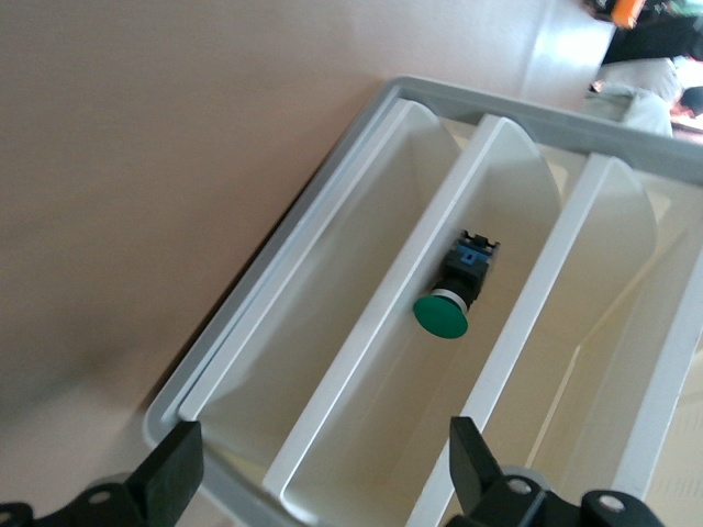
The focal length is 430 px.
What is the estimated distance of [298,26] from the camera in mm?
211

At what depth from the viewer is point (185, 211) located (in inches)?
7.84

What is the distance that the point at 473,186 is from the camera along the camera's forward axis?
268mm

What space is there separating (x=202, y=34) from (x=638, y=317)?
11.54 inches

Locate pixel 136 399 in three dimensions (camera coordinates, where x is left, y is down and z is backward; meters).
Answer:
(0.114, 0.069, -0.221)

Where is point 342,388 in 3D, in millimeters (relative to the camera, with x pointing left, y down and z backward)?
(6, 57, -201)

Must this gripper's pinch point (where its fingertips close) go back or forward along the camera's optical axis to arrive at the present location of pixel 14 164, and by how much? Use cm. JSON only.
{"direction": "back", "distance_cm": 3.0}

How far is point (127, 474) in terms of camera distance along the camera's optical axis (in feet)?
0.728

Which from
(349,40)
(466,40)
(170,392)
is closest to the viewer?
(170,392)

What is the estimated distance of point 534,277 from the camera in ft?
0.711

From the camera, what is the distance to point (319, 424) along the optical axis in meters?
0.196

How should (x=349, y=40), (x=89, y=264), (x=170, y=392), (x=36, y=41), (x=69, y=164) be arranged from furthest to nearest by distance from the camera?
(x=349, y=40), (x=170, y=392), (x=89, y=264), (x=69, y=164), (x=36, y=41)

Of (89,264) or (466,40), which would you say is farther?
(466,40)

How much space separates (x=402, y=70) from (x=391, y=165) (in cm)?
8.0

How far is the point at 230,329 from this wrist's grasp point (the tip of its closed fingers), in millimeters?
94

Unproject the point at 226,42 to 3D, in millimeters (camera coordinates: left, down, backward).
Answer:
(55, -97, -180)

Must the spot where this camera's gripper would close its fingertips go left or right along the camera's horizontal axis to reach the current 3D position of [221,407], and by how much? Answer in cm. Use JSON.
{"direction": "left", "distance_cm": 6.3}

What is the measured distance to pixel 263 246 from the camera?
0.851ft

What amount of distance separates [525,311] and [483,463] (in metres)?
0.110

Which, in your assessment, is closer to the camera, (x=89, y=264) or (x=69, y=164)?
(x=69, y=164)

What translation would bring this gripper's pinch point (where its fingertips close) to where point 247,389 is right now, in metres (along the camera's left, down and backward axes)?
(0.052, 0.008, -0.081)

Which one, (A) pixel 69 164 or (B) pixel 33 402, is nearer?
(A) pixel 69 164

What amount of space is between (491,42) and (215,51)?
0.357 m

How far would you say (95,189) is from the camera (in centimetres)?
15.9

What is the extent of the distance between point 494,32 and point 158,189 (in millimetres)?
399

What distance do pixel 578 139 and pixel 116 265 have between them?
0.254m

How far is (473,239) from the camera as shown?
30.7 cm
